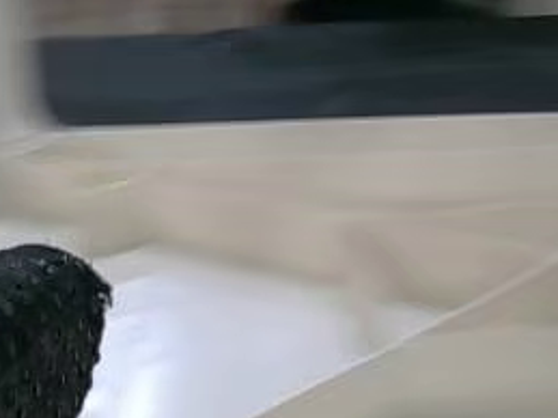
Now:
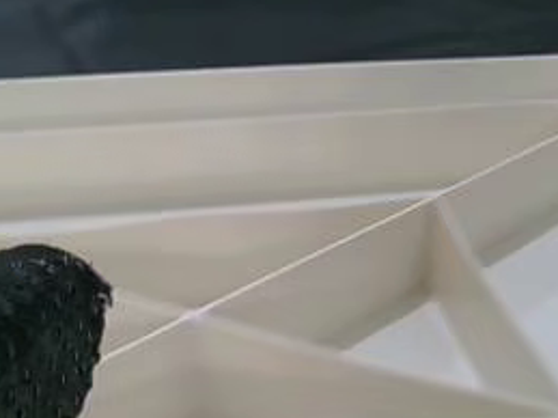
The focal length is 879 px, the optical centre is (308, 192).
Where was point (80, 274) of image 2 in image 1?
on the gripper
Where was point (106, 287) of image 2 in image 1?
on the gripper
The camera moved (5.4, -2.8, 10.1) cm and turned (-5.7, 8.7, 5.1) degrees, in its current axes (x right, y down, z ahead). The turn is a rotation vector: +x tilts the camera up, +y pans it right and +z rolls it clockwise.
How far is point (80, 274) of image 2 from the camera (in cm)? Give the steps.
Match in image 1: it moves with the camera, so can't triangulate
Estimated depth ≈ 9.9 cm
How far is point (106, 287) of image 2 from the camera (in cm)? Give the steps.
Match in image 1: it moves with the camera, so can't triangulate
Estimated depth ≈ 10.6 cm
